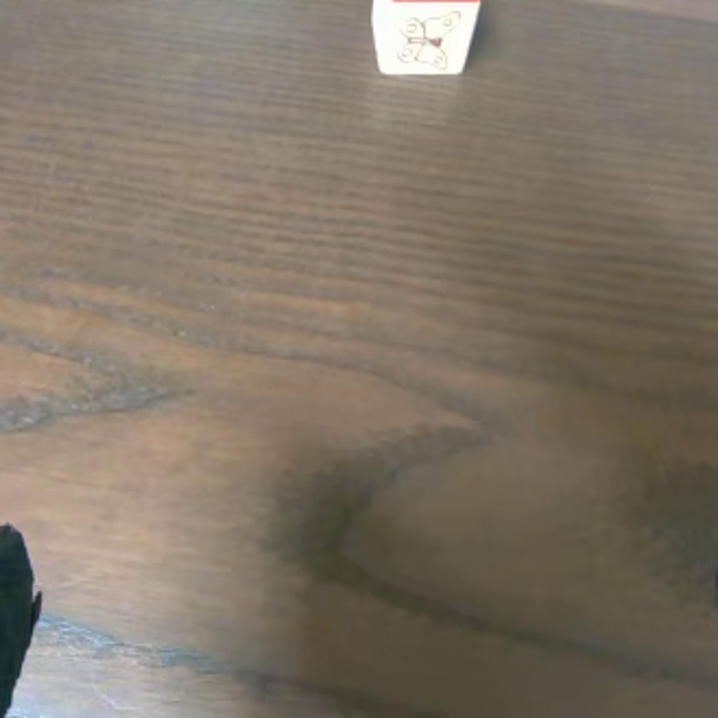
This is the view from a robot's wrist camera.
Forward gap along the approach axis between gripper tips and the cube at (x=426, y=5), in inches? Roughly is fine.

Approximately 7 in.

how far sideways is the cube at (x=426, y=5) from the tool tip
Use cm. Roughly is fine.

My estimate is 2 cm right.

